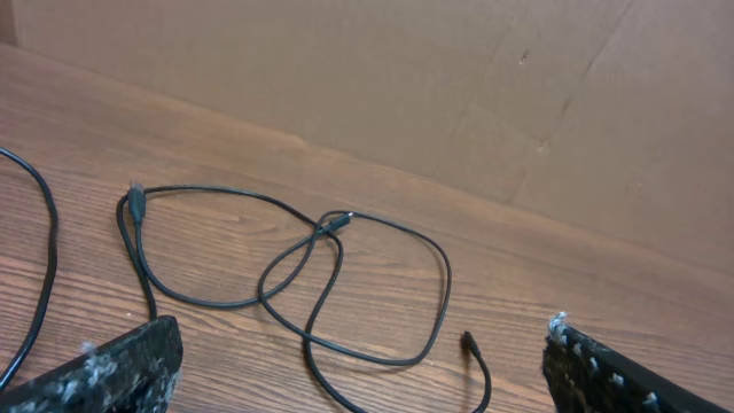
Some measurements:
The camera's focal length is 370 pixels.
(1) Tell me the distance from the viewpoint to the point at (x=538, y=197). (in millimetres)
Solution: ~662 mm
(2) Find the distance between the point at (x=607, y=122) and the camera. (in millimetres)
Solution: ~592 mm
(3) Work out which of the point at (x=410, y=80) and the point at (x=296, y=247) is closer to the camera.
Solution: the point at (x=296, y=247)
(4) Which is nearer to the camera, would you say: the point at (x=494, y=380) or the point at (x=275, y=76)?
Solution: the point at (x=494, y=380)
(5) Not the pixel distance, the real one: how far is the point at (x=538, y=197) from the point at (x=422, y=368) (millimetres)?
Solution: ~468 mm
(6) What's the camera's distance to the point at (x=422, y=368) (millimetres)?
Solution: ~302 mm
